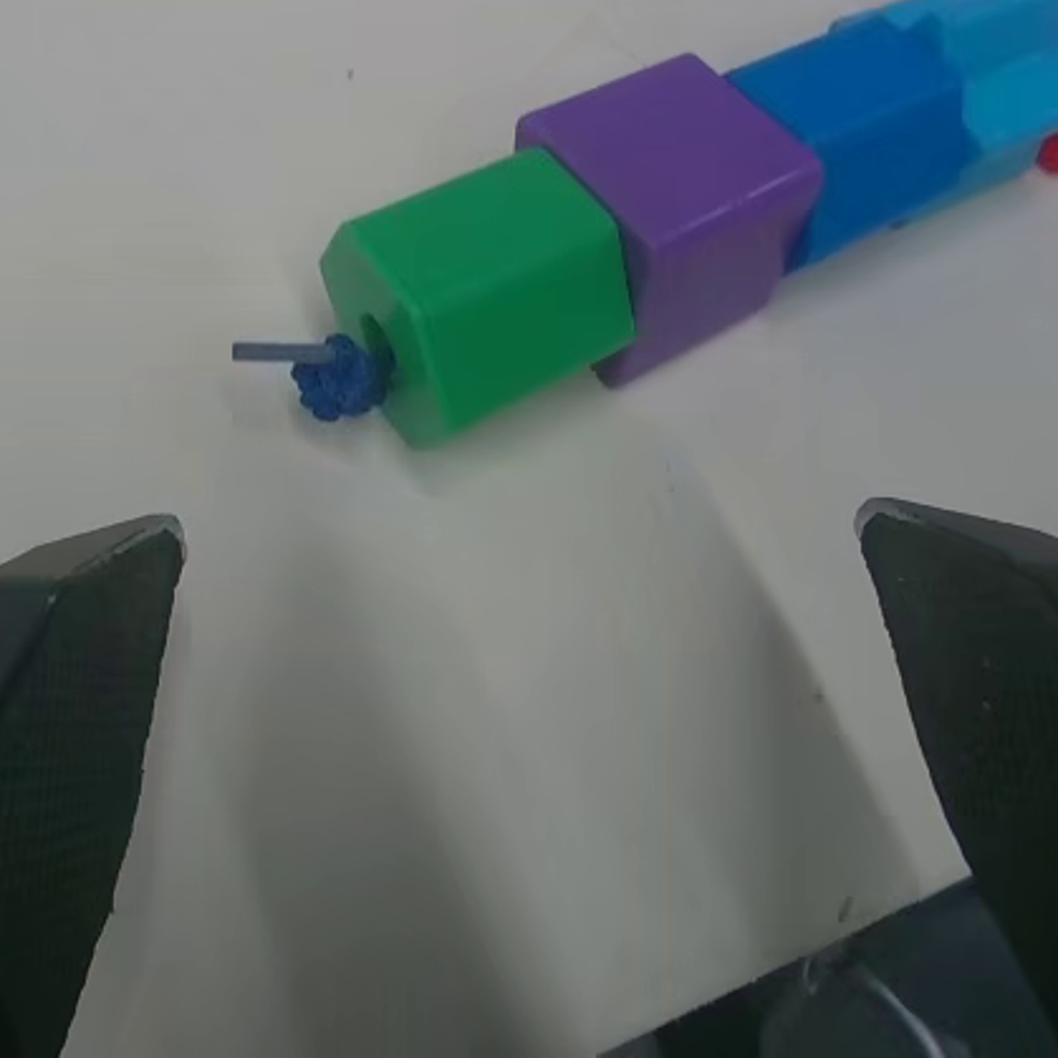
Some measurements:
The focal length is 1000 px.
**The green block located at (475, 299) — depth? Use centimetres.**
12.0 centimetres

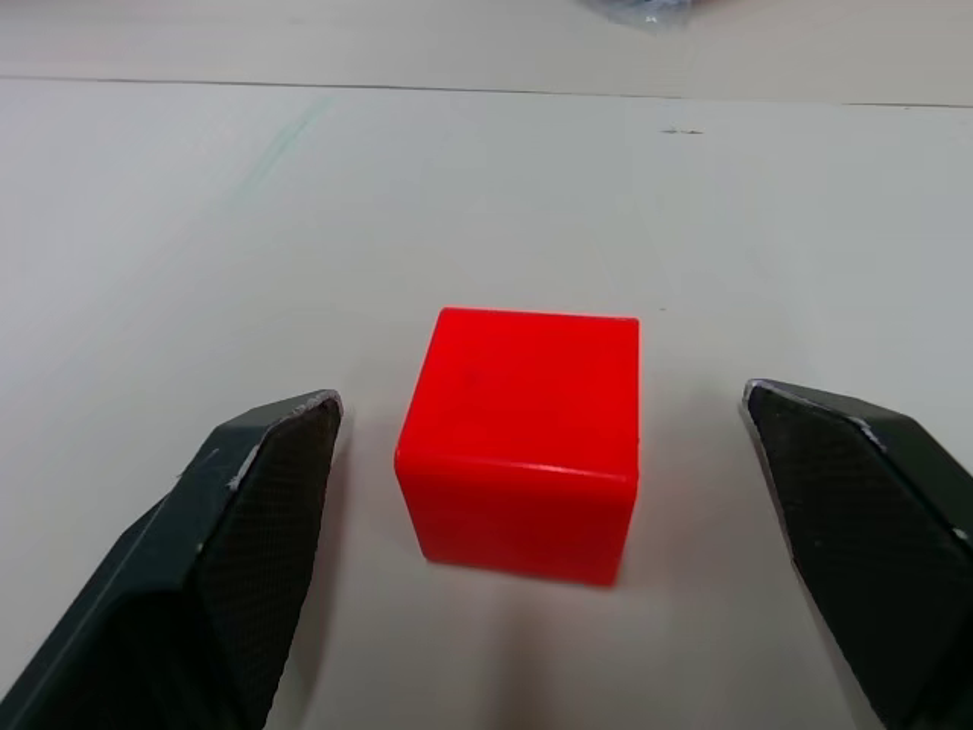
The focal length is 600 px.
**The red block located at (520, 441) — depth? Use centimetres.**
7.5 centimetres

